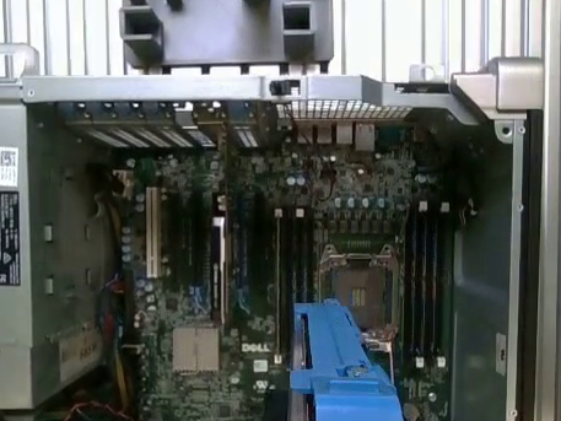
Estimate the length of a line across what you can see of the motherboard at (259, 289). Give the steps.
Actual size ≈ 31.0 cm
Edges: (132, 297), (449, 278)
Size in pixels = √((449 − 132)² + (297 − 278)²) = 318 px
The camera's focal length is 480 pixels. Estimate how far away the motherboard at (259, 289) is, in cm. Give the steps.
Depth = focal length × actual size / size in pixels = 480 × 31.0 / 318 = 46.8 cm
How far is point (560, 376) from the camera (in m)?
0.497
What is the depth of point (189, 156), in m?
0.464
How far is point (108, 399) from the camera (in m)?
0.461
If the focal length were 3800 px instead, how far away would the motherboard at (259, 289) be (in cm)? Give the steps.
Depth = focal length × actual size / size in pixels = 3800 × 31.0 / 318 = 370.4 cm
